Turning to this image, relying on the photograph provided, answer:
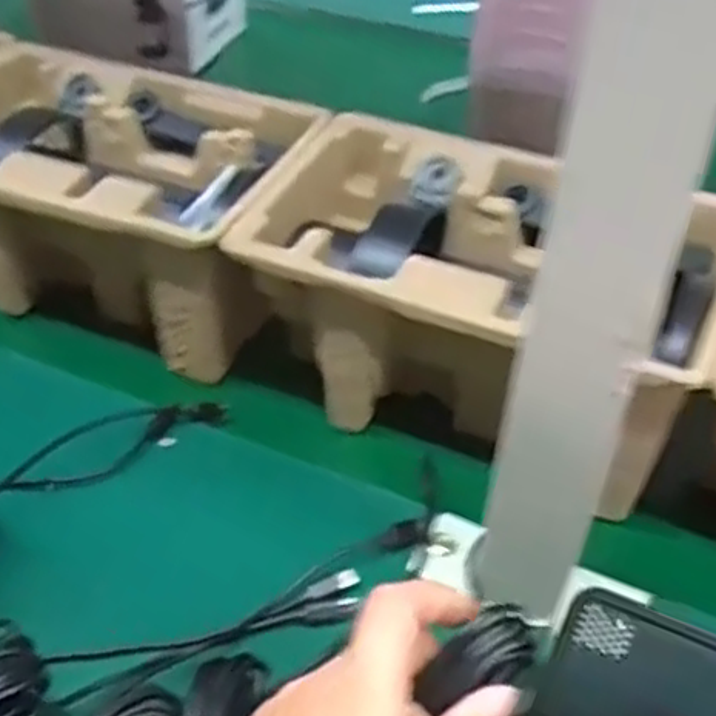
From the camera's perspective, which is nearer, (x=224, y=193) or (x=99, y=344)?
(x=224, y=193)

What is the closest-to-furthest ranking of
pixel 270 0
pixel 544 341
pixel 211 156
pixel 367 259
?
pixel 544 341, pixel 367 259, pixel 211 156, pixel 270 0

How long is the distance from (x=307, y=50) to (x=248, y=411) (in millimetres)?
586

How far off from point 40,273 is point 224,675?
11.07 inches

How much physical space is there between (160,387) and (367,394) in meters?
0.153

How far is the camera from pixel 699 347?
0.435 m

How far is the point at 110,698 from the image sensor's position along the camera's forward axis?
1.289ft

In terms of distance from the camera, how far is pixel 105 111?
57.1cm

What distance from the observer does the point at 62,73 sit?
60.2 cm

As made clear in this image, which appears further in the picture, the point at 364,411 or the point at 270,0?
the point at 270,0

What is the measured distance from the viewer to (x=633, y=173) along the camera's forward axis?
1.120ft

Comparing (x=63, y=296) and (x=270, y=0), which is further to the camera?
(x=270, y=0)

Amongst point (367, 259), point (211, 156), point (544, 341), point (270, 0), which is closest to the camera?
point (544, 341)

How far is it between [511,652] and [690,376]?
144 millimetres

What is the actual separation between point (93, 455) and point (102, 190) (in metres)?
0.136

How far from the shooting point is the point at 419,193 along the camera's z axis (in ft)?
1.737

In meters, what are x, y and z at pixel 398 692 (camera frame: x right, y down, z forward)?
(0.013, 0.105, 0.303)

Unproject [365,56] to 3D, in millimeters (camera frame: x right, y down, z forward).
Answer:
(6, -306, 1033)

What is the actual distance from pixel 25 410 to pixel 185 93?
21.7cm

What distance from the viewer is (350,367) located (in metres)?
0.495

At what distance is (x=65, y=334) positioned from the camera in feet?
1.956

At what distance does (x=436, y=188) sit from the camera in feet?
1.728

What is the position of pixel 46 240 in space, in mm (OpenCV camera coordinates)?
(-176, -66, 550)
